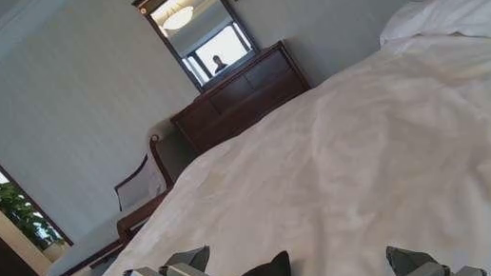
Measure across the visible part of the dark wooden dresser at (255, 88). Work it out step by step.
True size ≈ 113.0 cm
Endpoints: (185, 134), (295, 63)
Apparent size = √((295 - 185)² + (134 - 63)²) = 131 px
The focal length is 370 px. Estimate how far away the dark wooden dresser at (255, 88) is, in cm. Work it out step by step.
Depth = focal length × true size / apparent size = 370 × 113.0 / 131 = 319.2 cm
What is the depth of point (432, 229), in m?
0.323
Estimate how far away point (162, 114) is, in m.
3.701
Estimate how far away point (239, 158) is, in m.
1.115
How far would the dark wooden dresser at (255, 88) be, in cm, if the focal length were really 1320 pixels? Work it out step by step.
Depth = focal length × true size / apparent size = 1320 × 113.0 / 131 = 1138.6 cm
